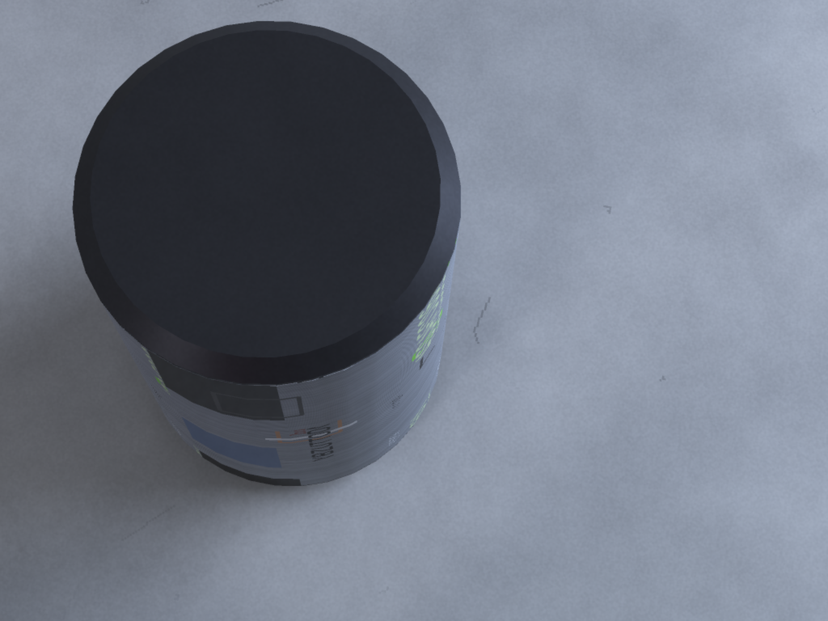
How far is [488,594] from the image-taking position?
39.3cm

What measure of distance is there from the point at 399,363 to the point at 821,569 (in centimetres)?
13.7

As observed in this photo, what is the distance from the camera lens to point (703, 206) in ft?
1.390

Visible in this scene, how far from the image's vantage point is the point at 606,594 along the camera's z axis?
1.293 feet

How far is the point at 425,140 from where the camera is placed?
1.013 ft

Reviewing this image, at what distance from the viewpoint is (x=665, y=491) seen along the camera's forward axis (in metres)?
0.402

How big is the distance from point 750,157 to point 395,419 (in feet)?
0.419

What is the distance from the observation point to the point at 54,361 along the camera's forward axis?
0.408 metres

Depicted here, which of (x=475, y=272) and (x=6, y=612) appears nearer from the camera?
(x=6, y=612)

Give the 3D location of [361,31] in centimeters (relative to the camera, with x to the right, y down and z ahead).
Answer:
(-1.4, -7.5, 43.6)

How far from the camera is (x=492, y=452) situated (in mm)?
404

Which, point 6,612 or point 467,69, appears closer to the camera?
point 6,612

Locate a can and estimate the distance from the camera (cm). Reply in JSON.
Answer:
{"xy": [274, 245], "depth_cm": 30.2}

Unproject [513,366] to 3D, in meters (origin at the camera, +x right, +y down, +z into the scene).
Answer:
(0.025, 0.014, 0.410)

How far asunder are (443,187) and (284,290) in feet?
0.119

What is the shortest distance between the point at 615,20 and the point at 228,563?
0.582ft

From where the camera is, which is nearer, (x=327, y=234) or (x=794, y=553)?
(x=327, y=234)

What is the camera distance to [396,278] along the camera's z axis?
0.301 metres
